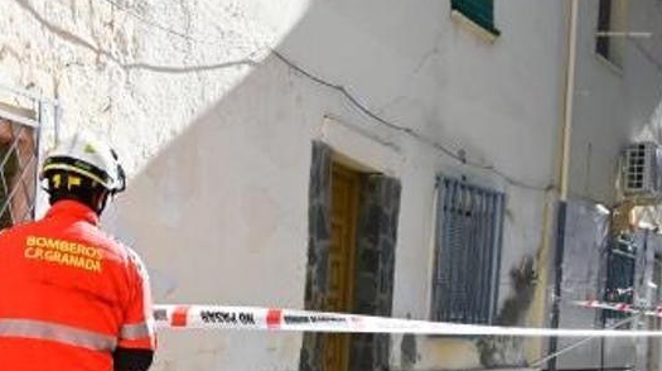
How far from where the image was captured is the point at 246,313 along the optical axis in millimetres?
5855

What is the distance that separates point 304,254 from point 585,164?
6.10 metres

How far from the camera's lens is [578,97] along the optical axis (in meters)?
12.6

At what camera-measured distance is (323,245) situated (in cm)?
790

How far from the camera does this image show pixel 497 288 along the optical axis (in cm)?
1068

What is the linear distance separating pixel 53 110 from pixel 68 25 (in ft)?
1.40

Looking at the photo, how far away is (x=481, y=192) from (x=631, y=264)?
4.84 metres

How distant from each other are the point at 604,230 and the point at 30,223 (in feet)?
34.9

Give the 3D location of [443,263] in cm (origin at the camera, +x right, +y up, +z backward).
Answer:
(89, -63, -960)

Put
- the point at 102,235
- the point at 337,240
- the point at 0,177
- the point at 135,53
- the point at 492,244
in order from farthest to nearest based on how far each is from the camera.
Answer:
the point at 492,244
the point at 337,240
the point at 135,53
the point at 0,177
the point at 102,235

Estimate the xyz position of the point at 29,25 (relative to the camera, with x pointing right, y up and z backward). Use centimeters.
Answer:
(-126, 67, -494)

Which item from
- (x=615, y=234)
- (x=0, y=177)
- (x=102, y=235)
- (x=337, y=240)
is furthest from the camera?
(x=615, y=234)

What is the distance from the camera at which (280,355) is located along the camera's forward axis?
7.27m

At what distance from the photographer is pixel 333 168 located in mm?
8407

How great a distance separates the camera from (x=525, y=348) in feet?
37.7

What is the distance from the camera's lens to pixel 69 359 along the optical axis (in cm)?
344

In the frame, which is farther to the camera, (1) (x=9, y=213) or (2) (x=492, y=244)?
(2) (x=492, y=244)

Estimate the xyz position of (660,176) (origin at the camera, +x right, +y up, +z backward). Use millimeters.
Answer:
(3698, 88, -13805)

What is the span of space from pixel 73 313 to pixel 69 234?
0.24 m

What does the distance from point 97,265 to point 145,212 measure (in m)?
2.25

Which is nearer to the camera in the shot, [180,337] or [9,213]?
[9,213]

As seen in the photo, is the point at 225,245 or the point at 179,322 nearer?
the point at 179,322

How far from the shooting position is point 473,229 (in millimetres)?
10231
